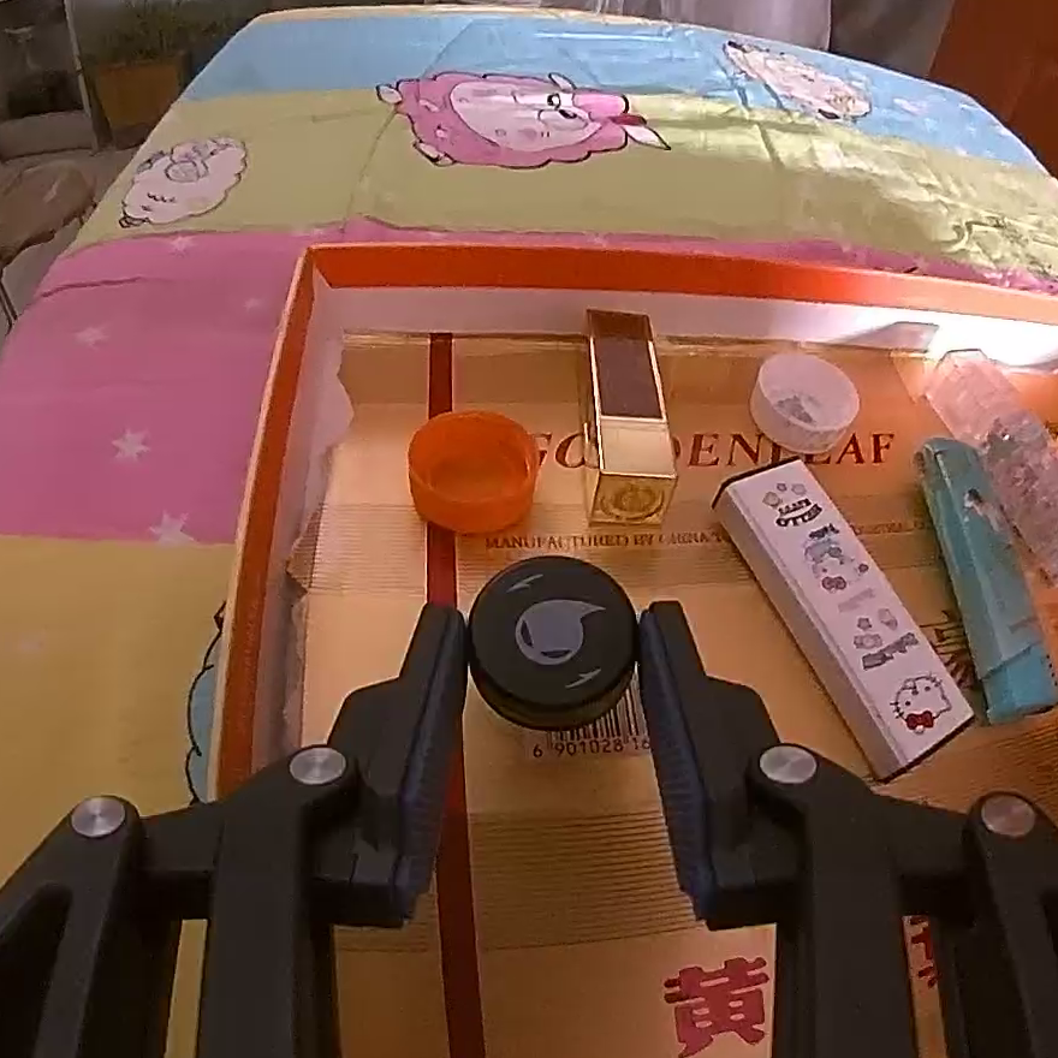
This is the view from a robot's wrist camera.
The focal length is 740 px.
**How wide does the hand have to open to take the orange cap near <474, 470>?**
About 30 mm.

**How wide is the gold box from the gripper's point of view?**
About 19 mm.

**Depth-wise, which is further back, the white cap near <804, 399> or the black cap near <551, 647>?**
The white cap.

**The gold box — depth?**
About 173 mm.

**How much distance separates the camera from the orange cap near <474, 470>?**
About 170 mm.

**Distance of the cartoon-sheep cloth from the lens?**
About 317 mm.

